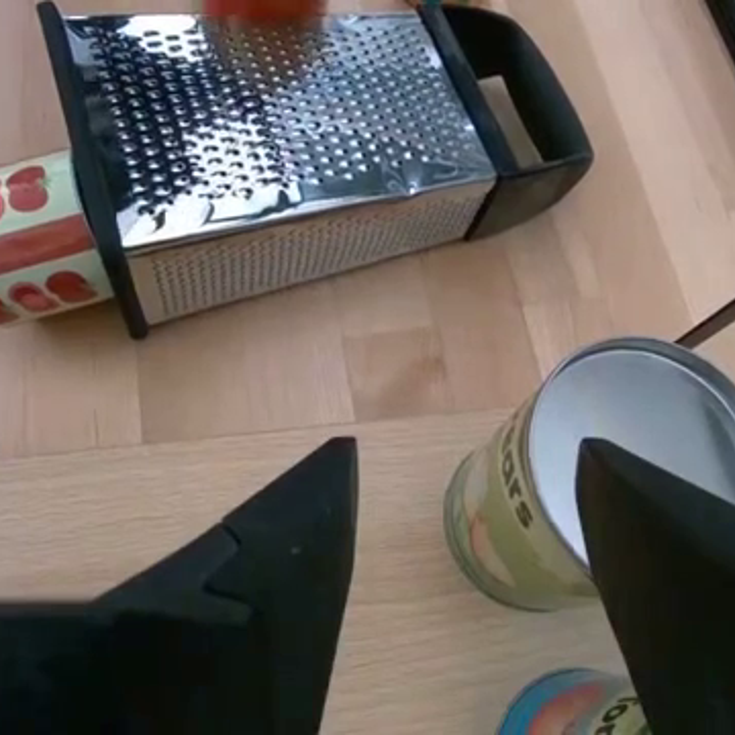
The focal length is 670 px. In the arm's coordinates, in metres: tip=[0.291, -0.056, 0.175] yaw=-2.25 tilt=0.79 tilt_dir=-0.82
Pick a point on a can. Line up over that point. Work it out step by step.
Can: at (635, 395)
Spot straight below the gripper: (380, 577)
Offset right in the image: about 0.056 m
Offset up in the image: about 0.036 m
Image right, in the arm's axes = (cos(yaw), sin(yaw)) = (cos(-2.25), sin(-2.25)) = (-0.628, -0.778)
Image up, in the arm's axes = (-sin(yaw), cos(yaw)) = (0.778, -0.628)
Move = offset right * image right + offset up * image up = 0.056 * (-0.628, -0.778) + 0.036 * (0.778, -0.628) = (-0.007, -0.066) m
Goal = tip + move = (0.291, -0.056) + (-0.007, -0.066) = (0.284, -0.122) m
Distance to move = sqrt((-0.007)^2 + (-0.066)^2) = 0.066 m
Lined up to begin with (within 0.02 m)? 0.066 >= 0.02, so no
